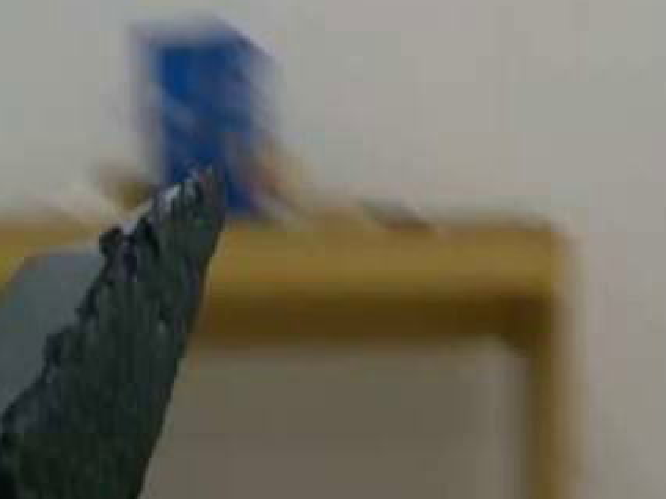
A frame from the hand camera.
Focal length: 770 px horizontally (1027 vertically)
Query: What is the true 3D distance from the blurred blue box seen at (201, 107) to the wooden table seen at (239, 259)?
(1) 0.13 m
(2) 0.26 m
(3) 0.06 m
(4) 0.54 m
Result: 2
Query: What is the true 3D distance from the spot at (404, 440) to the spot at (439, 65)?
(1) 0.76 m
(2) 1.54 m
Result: 1
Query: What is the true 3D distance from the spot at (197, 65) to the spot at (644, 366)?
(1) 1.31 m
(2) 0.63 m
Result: 1
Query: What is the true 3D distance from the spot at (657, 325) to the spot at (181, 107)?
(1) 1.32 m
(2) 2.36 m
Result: 1
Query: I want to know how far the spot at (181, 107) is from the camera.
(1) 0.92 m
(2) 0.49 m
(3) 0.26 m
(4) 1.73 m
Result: 4
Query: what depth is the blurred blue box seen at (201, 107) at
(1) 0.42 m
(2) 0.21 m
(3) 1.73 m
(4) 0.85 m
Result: 3
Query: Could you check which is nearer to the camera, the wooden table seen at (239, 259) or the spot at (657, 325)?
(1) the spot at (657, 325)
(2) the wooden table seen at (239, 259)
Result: 2
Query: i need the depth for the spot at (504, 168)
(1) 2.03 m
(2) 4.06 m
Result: 1
